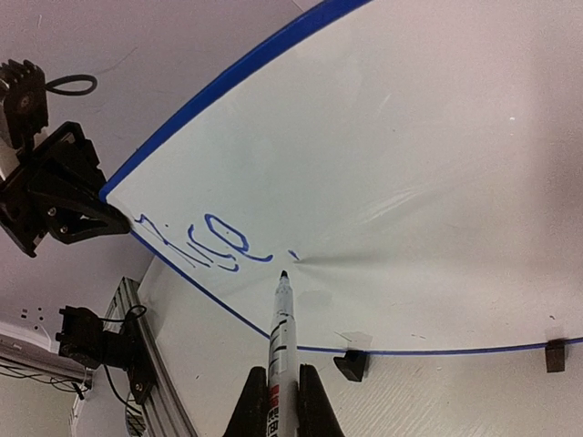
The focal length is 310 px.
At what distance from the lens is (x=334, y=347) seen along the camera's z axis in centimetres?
23.8

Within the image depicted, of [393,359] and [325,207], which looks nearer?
[325,207]

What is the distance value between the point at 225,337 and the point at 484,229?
1.120 ft

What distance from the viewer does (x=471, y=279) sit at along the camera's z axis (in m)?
0.123

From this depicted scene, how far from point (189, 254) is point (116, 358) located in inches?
16.01

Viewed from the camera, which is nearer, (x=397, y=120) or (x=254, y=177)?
(x=397, y=120)

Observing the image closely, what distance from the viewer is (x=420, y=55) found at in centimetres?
6.6

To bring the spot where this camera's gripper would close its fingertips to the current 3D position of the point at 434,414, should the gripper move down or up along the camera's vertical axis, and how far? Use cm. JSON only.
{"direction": "down", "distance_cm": 9.2}

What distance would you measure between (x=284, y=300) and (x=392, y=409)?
15.9 centimetres

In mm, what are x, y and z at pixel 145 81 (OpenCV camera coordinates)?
(-268, -267, 527)

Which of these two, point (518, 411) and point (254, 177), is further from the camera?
point (518, 411)

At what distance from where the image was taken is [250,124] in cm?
10.1

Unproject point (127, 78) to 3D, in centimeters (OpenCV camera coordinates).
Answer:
(-30.0, -26.9, 50.7)

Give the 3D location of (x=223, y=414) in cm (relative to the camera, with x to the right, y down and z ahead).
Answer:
(-7.1, 22.9, 31.7)

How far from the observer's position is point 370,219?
4.60 inches

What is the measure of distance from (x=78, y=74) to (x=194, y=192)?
0.527 m

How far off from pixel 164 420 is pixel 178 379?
0.069 meters

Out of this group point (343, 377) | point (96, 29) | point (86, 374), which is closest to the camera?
point (343, 377)

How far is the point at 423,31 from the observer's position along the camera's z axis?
0.201 ft

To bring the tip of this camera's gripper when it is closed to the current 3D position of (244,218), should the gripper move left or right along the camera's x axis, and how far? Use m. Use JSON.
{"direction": "left", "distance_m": 0.020}

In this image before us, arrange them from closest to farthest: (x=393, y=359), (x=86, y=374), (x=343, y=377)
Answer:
(x=393, y=359), (x=343, y=377), (x=86, y=374)

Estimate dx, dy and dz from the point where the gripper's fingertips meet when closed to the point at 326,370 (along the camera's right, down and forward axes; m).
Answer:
(0.036, 0.085, 0.167)

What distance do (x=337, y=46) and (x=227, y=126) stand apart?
0.048m

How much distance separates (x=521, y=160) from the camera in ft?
0.248

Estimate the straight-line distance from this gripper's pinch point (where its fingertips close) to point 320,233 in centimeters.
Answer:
6.1

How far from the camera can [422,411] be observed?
0.621ft

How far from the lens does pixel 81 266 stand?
0.578 meters
